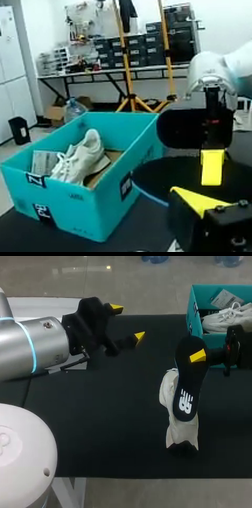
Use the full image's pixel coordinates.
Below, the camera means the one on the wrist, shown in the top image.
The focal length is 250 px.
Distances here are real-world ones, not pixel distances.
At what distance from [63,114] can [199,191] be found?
330.3 centimetres

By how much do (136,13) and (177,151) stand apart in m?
2.27

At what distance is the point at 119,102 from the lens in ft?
11.98

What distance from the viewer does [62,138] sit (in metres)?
0.78

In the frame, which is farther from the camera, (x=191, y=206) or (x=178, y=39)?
(x=178, y=39)

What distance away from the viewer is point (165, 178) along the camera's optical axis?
264mm

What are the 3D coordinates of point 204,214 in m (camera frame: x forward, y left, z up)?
(0.078, -0.028, -0.030)

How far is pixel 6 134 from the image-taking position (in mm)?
3224

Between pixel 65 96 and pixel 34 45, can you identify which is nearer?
pixel 34 45

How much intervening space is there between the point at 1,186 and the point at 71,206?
6.915 feet

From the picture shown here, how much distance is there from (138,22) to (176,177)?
10.213 feet

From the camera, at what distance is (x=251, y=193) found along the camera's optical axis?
0.719 feet

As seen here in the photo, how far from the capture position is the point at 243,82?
425 millimetres

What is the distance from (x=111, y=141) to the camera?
88.2cm

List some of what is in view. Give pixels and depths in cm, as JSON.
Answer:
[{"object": "shoebox", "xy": [82, 204], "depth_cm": 46.7}]

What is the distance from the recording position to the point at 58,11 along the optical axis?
3670 millimetres

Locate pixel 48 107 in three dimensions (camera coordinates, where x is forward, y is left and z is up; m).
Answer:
(3.862, 1.259, 0.291)

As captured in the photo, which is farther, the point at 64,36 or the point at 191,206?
the point at 64,36
